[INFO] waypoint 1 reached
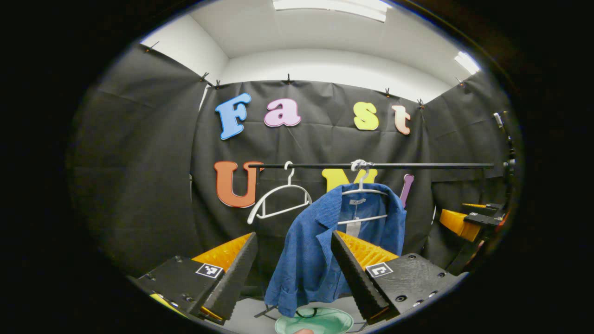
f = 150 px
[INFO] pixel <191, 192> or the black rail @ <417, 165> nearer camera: The black rail @ <417, 165>
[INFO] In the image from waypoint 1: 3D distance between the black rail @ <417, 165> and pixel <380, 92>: 927 mm
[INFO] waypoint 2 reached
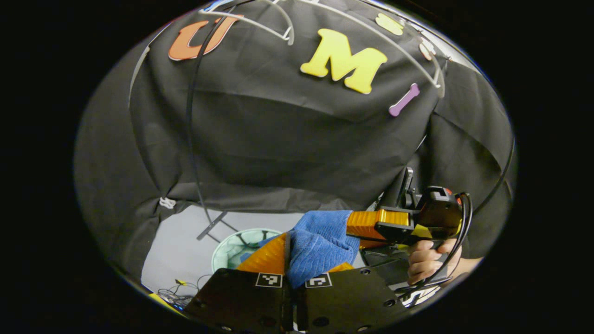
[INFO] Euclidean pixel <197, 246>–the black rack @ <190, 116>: 832 mm
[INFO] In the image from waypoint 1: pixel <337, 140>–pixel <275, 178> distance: 409 mm
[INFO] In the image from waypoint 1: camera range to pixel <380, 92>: 840 mm
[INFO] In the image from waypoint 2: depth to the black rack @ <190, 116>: 314 mm
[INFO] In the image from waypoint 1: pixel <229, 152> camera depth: 759 mm
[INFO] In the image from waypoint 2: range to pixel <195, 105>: 399 mm
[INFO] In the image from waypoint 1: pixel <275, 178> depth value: 755 mm
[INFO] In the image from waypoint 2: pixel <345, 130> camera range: 601 mm
